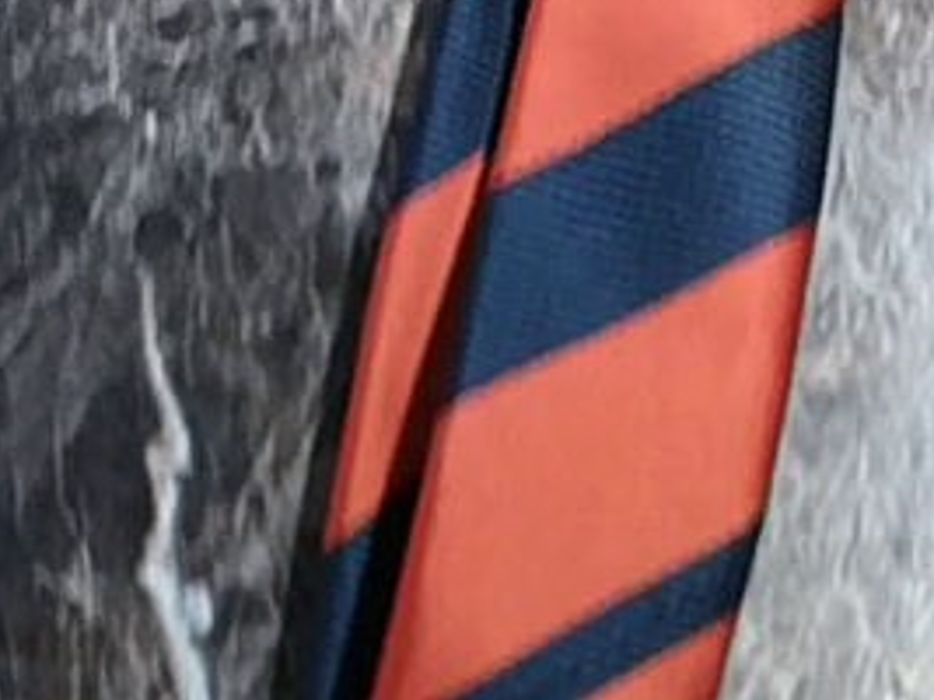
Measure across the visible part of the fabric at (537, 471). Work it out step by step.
Physical span: about 4.3 cm
Edges: (343, 435), (759, 513)
Span in pixels = sqrt((759 - 343)^2 + (513 - 435)^2) = 423 px
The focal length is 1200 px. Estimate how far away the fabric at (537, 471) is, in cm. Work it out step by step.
Depth = focal length * physical span / span in pixels = 1200 * 4.3 / 423 = 12.2 cm
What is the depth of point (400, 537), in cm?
12.0
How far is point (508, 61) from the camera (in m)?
0.122
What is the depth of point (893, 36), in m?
0.129
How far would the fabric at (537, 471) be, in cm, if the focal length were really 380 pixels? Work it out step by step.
Depth = focal length * physical span / span in pixels = 380 * 4.3 / 423 = 3.9 cm
